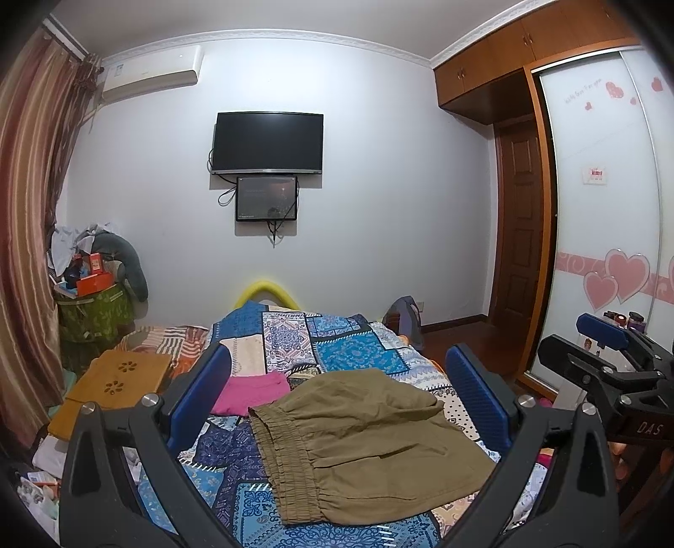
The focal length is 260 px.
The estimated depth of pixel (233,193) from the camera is 1.56 m.
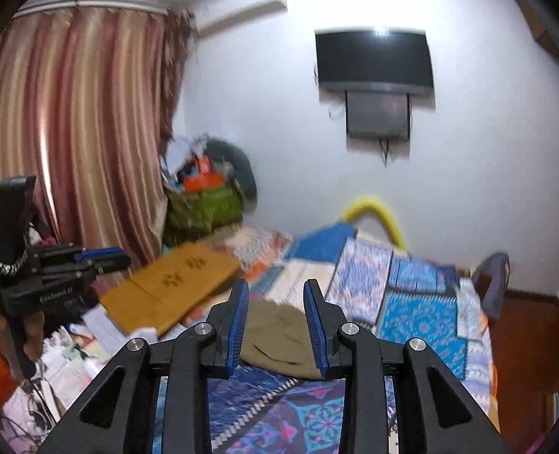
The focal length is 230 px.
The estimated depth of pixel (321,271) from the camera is 0.69 m.
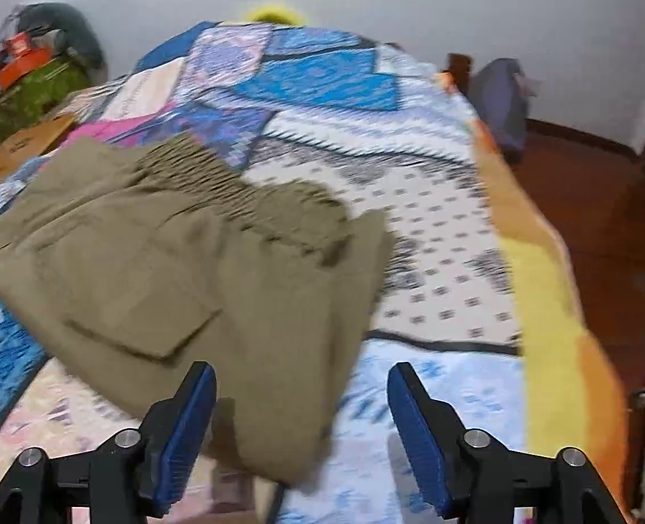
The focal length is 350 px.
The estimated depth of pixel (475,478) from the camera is 0.06 m.
